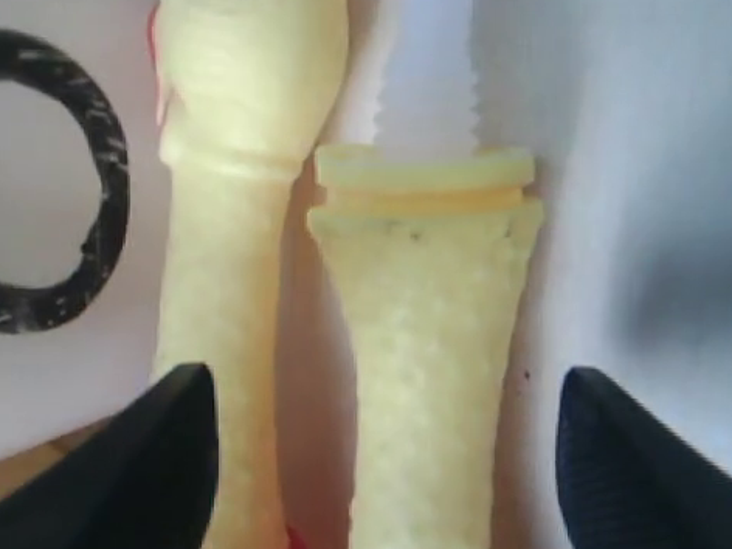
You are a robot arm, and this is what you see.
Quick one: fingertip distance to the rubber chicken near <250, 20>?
78 mm
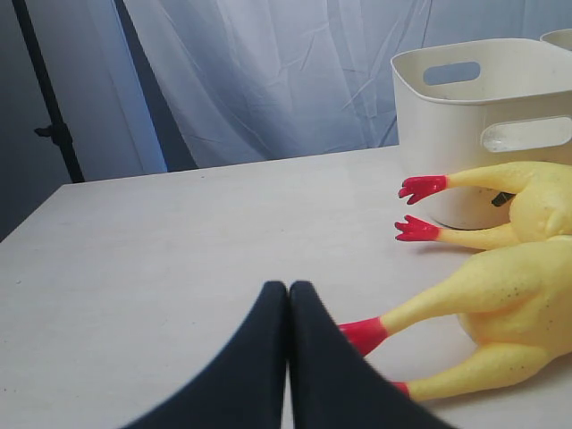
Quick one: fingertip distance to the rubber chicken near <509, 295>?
212 mm
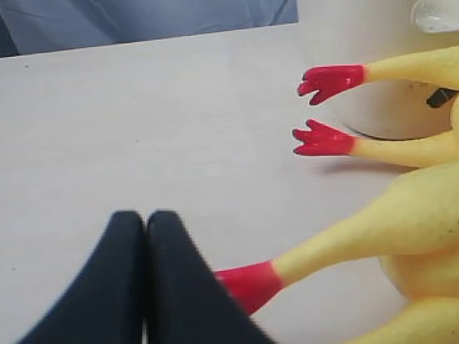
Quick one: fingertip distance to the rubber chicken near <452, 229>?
212 mm
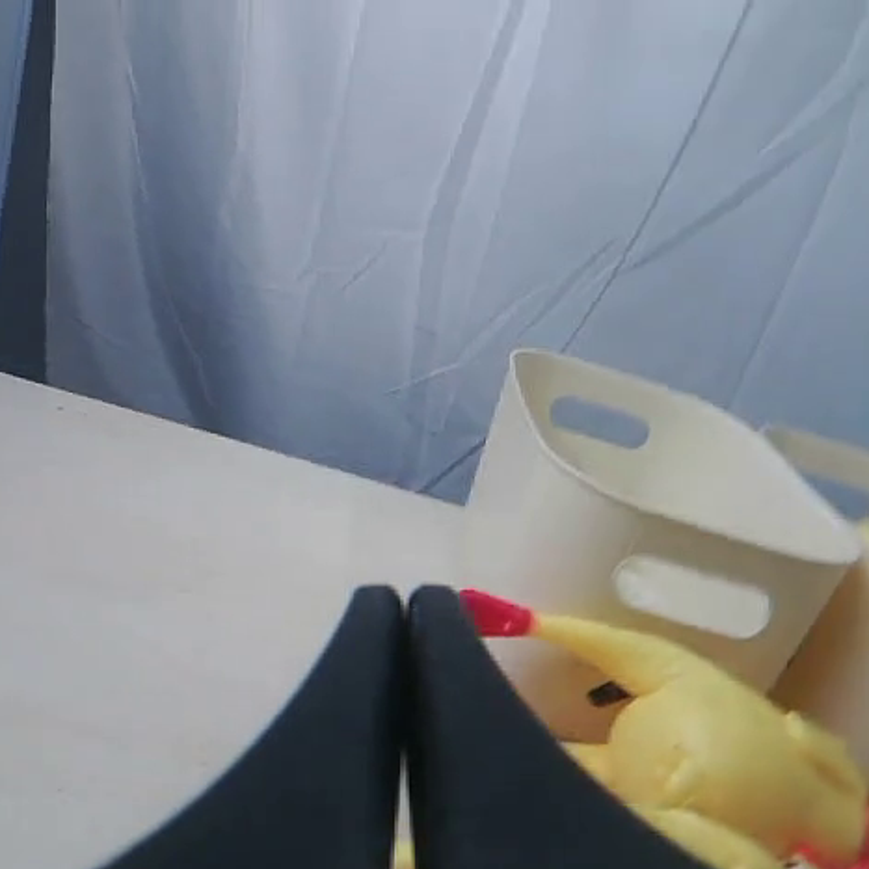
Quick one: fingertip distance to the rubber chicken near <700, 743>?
330 mm
